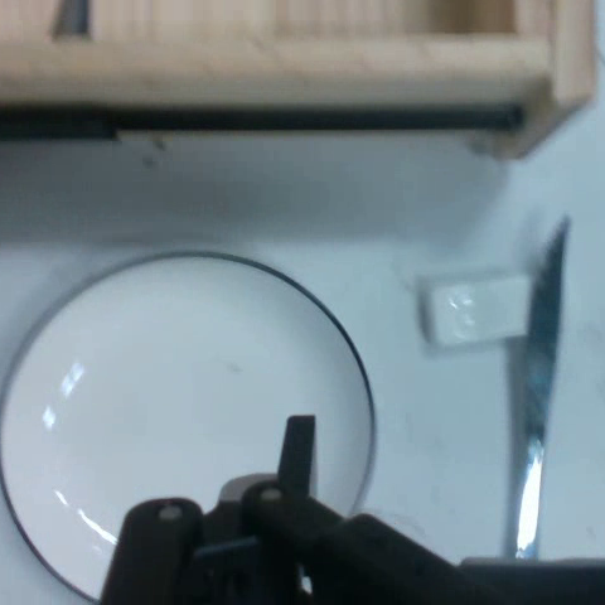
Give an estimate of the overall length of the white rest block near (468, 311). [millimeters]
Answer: 52 mm
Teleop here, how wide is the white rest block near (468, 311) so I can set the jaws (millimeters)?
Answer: 31 mm
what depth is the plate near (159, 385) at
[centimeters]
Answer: 38.3 cm
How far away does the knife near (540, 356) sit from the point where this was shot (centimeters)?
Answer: 38.7 cm
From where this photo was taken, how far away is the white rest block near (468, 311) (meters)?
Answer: 0.378 m
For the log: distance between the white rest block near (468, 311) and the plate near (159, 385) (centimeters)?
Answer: 15.9 cm
